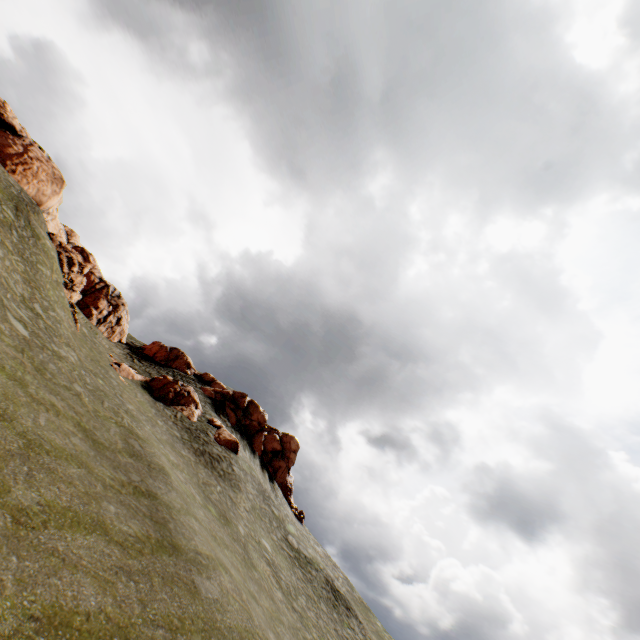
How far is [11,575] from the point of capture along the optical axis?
6.12 m

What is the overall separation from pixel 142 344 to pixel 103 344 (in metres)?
16.6

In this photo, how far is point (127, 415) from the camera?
19969mm

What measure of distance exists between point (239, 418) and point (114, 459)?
93.9ft

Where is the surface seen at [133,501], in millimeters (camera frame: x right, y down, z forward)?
(-6948, 6762, 11922)

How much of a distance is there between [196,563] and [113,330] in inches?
1436

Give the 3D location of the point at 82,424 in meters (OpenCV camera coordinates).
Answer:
(-10.50, 4.62, 14.15)

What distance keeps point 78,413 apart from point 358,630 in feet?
83.1

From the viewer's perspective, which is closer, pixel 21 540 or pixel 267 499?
pixel 21 540

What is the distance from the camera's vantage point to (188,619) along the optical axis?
8492mm

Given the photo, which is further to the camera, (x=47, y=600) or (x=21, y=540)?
(x=21, y=540)

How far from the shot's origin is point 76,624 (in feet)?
20.7

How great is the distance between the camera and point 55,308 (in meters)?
22.7

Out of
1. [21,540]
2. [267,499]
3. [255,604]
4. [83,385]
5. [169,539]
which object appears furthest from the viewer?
[267,499]

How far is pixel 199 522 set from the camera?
15078mm

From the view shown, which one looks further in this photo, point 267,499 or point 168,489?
point 267,499

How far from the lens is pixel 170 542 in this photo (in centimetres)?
1123

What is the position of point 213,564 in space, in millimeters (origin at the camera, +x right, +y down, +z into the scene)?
(-3976, 9127, 11945)

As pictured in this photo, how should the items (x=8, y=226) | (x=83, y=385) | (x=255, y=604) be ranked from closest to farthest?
(x=255, y=604) → (x=83, y=385) → (x=8, y=226)

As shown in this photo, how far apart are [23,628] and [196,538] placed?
7.98 metres

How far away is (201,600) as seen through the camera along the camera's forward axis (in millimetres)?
9672

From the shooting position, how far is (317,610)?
21594 mm

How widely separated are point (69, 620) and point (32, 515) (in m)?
2.72
